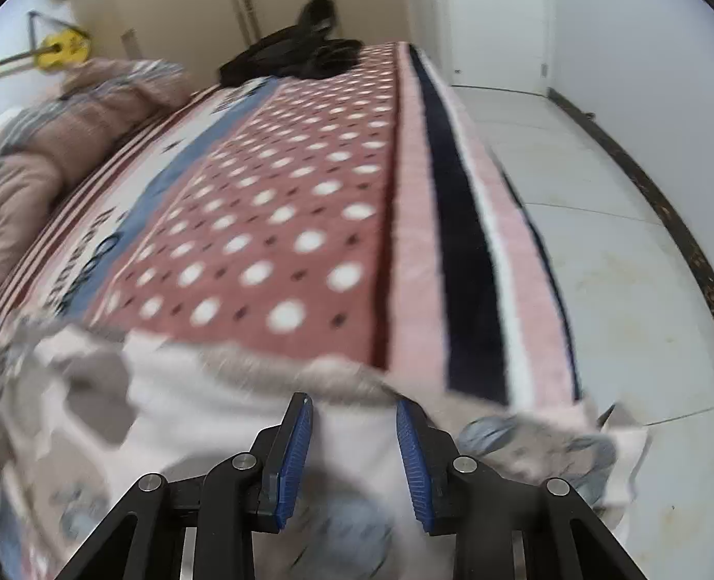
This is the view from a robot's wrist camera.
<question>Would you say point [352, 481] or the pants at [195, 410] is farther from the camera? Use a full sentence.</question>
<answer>When point [352, 481] and the pants at [195, 410] are compared by camera distance, the farther is the pants at [195, 410].</answer>
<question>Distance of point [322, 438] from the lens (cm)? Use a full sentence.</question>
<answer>The depth of point [322, 438] is 11.3 cm.</answer>
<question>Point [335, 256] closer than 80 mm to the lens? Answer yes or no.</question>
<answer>No</answer>
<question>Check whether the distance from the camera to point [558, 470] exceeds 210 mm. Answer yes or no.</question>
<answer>No</answer>
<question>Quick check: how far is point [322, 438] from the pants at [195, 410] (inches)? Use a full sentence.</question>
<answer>The direct distance between point [322, 438] and the pants at [195, 410] works out to 2.4 in.</answer>
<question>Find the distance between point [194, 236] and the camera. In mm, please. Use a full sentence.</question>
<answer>Looking through the camera, point [194, 236] is about 247 mm away.</answer>
